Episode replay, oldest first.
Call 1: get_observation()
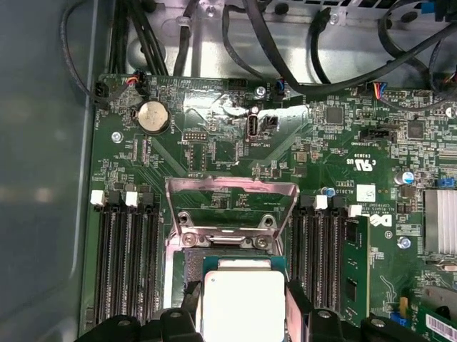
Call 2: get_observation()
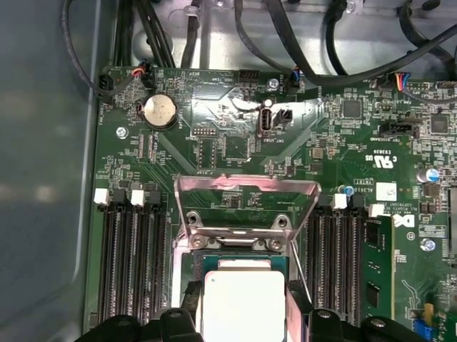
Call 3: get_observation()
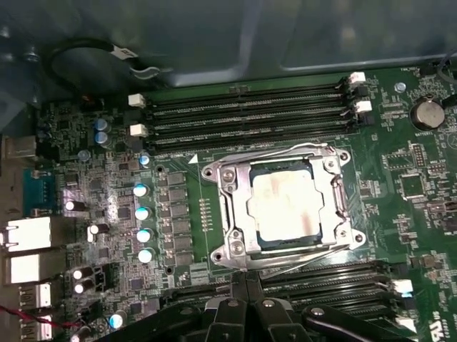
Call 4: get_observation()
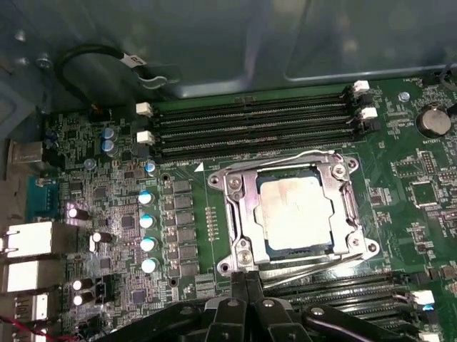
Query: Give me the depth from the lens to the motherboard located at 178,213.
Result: 18.1 centimetres
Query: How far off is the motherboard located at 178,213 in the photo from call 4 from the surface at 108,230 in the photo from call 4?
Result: 4.6 centimetres
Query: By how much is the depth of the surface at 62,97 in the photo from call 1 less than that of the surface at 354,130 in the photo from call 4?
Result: 3.8 centimetres
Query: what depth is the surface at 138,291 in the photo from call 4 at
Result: 17.1 centimetres
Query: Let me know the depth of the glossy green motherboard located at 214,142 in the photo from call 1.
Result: 19.2 centimetres
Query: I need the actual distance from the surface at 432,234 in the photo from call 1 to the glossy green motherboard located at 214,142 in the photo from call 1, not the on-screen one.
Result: 15.7 centimetres
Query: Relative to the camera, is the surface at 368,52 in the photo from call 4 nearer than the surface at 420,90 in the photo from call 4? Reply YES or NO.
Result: YES
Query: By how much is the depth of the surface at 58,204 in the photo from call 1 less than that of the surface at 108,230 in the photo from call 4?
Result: 2.5 centimetres
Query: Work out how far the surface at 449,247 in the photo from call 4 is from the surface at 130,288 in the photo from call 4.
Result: 20.5 centimetres
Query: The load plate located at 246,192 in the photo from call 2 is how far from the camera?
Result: 17.8 centimetres
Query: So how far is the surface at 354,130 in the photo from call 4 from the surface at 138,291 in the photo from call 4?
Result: 17.6 centimetres
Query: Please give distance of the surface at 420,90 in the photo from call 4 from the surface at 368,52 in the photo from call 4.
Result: 6.4 centimetres
